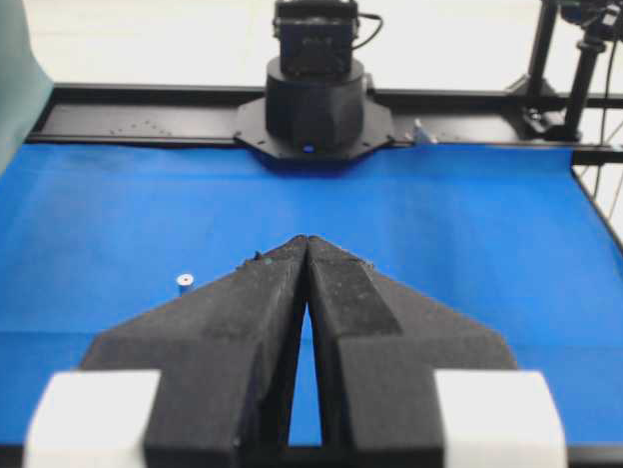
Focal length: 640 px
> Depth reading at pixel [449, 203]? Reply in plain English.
That's 55.2 centimeters.
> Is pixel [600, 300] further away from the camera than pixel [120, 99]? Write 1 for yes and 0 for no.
0
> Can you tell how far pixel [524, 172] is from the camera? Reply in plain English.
Depth: 58.8 centimeters.
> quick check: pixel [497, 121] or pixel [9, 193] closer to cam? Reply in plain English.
Pixel [9, 193] is closer to the camera.
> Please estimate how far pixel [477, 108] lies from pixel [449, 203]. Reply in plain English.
They're about 16.7 centimeters apart.
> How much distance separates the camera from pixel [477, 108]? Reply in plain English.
It's about 66.9 centimeters away.
